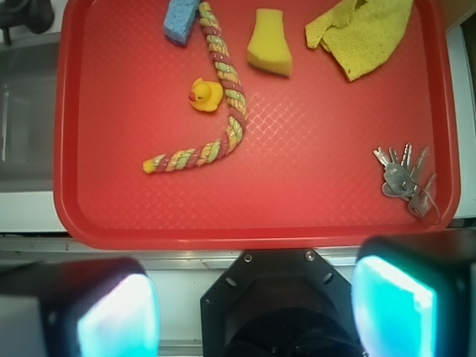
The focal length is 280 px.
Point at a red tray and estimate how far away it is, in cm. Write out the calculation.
Position in the image: (118, 217)
Endpoints: (56, 110), (452, 110)
Apparent span = 452 - 56 = 396 px
True span ≈ 40.7 cm
Depth = focal length × true span / apparent span = 280 × 40.7 / 396 = 28.8 cm
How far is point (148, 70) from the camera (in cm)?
28.8
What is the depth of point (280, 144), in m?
0.289
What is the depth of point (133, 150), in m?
0.284
